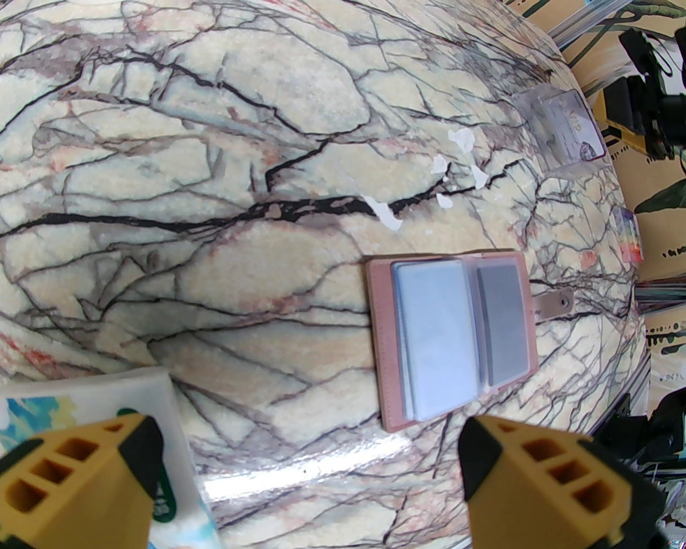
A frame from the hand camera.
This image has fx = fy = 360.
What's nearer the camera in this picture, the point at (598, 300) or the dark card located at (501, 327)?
the dark card located at (501, 327)

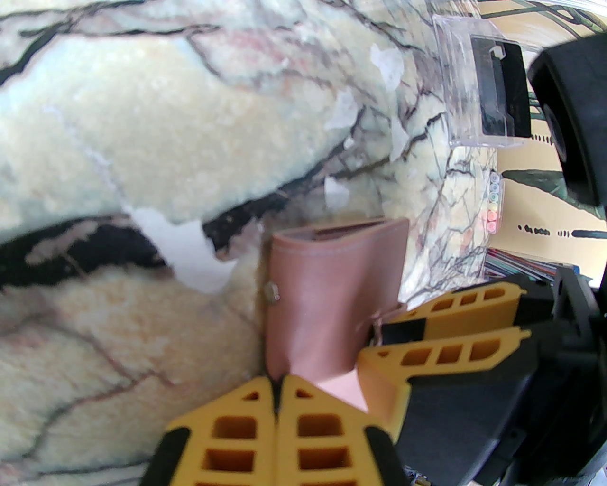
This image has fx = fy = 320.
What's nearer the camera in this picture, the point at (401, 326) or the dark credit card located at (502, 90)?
the point at (401, 326)

